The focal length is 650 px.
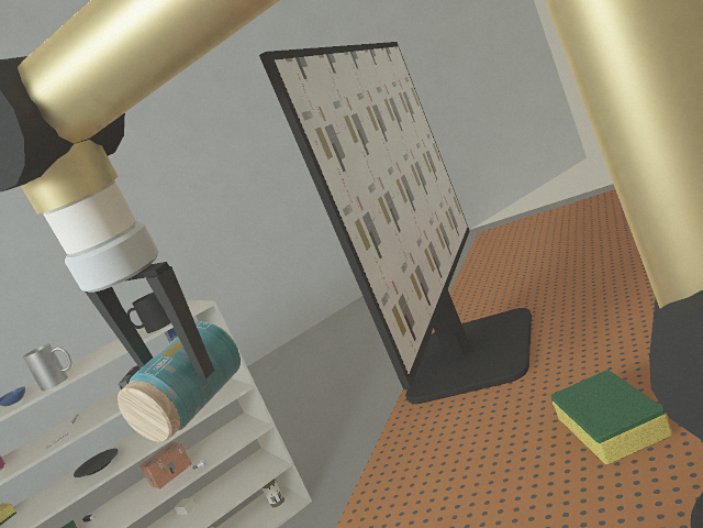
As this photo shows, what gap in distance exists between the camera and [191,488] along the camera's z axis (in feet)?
8.819

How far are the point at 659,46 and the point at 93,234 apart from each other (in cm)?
43.8

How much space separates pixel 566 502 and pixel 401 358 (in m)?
0.199

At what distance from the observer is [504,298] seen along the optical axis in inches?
43.32

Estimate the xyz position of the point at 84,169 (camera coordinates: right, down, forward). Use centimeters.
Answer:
(-21.8, -7.7, 53.2)

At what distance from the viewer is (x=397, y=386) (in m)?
2.812

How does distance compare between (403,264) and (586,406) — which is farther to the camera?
(403,264)

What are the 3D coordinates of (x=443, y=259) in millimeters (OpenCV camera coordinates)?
(131, -7, 934)

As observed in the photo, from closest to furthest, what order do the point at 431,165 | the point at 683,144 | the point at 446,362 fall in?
the point at 683,144 → the point at 446,362 → the point at 431,165

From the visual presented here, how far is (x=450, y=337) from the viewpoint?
35.78 inches

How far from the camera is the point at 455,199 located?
44.78 inches

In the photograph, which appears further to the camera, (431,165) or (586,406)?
(431,165)

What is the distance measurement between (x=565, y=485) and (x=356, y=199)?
1.115 feet

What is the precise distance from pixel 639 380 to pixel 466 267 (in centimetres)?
66.5

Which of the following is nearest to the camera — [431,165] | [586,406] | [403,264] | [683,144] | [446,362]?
[683,144]

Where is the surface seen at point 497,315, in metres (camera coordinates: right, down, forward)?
(0.227, 0.080, 1.018)

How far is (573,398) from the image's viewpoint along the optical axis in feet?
2.188

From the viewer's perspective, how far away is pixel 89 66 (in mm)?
459

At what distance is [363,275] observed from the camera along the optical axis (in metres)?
0.633

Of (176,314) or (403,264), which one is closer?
(176,314)

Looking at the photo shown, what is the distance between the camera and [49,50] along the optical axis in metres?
0.472

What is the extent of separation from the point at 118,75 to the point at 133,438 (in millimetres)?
1868

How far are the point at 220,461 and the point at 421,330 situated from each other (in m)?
1.505
